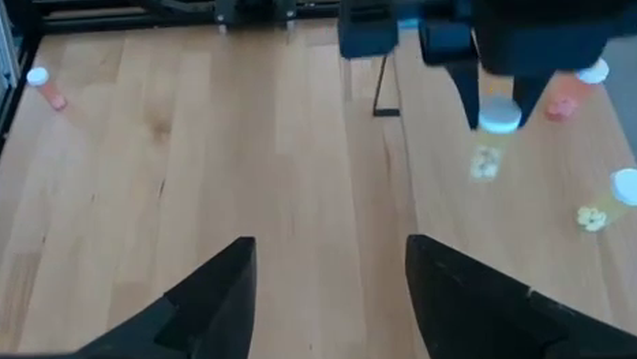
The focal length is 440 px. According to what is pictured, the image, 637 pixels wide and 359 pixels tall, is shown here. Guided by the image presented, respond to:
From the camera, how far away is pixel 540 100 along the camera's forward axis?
0.422 metres

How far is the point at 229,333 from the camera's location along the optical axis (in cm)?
7.6

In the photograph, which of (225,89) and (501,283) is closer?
(501,283)

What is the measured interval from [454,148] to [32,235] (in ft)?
1.638

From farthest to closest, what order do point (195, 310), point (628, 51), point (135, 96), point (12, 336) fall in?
point (628, 51), point (135, 96), point (12, 336), point (195, 310)

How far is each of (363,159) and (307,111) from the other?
0.107m

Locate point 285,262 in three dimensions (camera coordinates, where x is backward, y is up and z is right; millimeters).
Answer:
(-500, -95, -38)

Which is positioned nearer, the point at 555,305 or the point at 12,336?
the point at 555,305

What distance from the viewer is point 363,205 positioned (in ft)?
1.752

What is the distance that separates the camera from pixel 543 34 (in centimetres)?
17.3

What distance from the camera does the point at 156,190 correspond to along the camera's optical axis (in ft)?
1.788

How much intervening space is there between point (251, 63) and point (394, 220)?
31.8 centimetres

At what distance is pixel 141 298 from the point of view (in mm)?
479

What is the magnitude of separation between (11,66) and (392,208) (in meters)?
0.595

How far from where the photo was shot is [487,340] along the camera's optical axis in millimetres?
70

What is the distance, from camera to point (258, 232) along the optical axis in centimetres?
51.8

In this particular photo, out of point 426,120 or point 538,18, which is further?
point 426,120

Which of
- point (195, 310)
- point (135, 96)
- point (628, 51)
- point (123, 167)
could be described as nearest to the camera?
point (195, 310)

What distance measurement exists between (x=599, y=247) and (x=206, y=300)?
0.370 meters

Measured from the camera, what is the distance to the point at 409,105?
16.60 inches

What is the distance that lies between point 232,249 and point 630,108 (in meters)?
1.884

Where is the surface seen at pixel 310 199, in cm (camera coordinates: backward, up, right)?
(-53.8, -2.5, -1.1)

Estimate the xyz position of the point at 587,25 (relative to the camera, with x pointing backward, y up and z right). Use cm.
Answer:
(-16.6, 5.7, 9.9)
